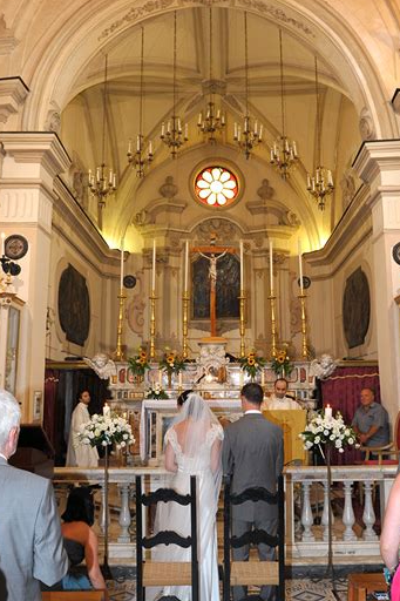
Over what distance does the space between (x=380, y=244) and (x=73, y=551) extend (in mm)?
7269

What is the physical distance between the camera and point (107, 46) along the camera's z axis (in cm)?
1131

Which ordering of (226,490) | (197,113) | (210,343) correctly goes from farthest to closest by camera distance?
(197,113), (210,343), (226,490)

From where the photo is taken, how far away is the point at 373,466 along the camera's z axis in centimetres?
664

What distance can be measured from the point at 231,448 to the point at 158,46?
1273 cm

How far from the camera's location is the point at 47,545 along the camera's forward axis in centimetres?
232

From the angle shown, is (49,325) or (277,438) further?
(49,325)

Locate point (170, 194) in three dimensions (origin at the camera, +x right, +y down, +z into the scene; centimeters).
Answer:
(-88, -321, 1882)

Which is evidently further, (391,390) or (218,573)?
(391,390)

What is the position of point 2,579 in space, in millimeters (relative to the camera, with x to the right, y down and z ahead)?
(-723, 1023, 2283)

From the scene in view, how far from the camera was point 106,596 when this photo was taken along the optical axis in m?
3.44

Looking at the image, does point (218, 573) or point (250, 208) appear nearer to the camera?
point (218, 573)

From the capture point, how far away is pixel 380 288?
379 inches

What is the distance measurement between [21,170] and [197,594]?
23.7 feet

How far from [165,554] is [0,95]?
7.50 metres

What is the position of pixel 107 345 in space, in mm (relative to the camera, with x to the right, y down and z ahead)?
(-2596, 1267, 17446)

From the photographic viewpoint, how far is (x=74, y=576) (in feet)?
12.7

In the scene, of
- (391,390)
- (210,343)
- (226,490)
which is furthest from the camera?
(210,343)

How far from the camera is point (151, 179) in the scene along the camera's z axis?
19.1m

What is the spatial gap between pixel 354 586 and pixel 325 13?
983 centimetres

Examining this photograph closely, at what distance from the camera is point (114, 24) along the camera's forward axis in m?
11.0

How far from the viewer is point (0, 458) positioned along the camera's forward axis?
2.37m

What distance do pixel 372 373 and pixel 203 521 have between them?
806cm
